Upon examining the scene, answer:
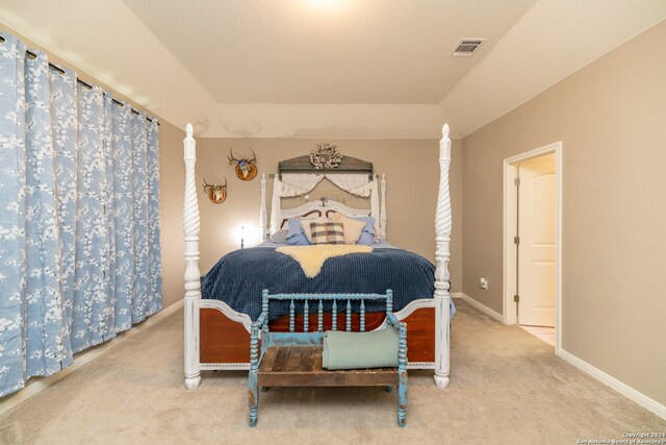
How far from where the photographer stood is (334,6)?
2484 millimetres

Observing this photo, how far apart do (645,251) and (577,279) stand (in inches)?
25.9

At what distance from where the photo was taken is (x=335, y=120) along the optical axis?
4.72m

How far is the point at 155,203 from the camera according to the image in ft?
12.0

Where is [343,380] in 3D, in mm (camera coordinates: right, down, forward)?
(62, 901, 1910)

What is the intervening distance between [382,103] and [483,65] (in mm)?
1403

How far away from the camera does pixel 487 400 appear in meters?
2.20

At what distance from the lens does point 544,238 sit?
3707 mm

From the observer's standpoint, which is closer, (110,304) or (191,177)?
(191,177)

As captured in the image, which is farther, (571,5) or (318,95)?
(318,95)

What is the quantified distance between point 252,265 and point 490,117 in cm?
338

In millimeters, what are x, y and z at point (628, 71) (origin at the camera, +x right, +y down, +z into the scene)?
(1988, -1017, 2260)

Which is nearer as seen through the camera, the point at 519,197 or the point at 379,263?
the point at 379,263

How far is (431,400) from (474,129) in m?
3.65

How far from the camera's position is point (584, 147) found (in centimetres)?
265

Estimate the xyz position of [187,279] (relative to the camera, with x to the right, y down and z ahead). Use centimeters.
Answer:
(-101, 40, 234)

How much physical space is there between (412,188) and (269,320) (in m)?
3.29

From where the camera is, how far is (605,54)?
8.00ft

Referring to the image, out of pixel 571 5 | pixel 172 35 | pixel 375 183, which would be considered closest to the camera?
pixel 571 5

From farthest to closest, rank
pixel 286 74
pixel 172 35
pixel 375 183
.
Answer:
pixel 375 183 → pixel 286 74 → pixel 172 35

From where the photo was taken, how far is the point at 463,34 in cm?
286

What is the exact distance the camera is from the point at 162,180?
402 cm

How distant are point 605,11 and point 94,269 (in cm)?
413
